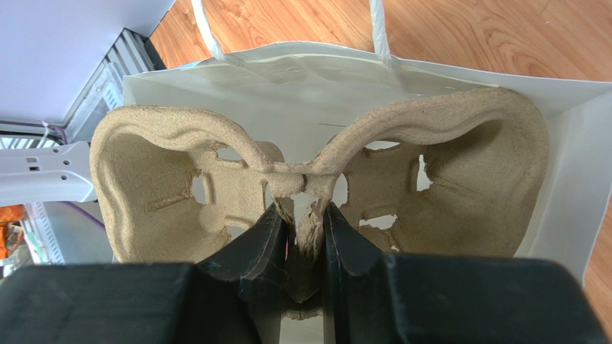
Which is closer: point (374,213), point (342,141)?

Point (342,141)

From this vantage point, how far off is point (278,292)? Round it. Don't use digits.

Nine centimetres

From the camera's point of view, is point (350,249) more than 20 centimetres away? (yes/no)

No

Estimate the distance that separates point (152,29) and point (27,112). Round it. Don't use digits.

Thirty-three centimetres

